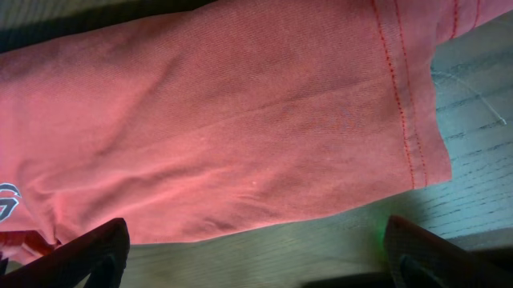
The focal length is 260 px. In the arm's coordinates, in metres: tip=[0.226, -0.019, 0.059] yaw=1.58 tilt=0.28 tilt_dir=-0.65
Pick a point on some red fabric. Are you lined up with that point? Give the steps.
Red fabric: pixel (228, 118)
Going straight down, the gripper lands at: (274, 139)
Offset right in the image ≈ -0.025 m
Offset up in the image ≈ 0.010 m
Image right, in the arm's axes = (cos(yaw), sin(yaw)) = (cos(1.58), sin(1.58)) = (-0.009, 1.000)
Image up, in the arm's axes = (-sin(yaw), cos(yaw)) = (-1.000, -0.009)
Move = offset right × image right + offset up × image up = -0.025 × (-0.009, 1.000) + 0.010 × (-1.000, -0.009) = (-0.010, -0.025) m
Target = tip + move = (0.226, -0.019) + (-0.010, -0.025) = (0.216, -0.044) m
Distance to move = √((-0.010)² + (-0.025)²) = 0.027 m
Lined up (within 0.02 m)? 0.027 ≥ 0.02, so no
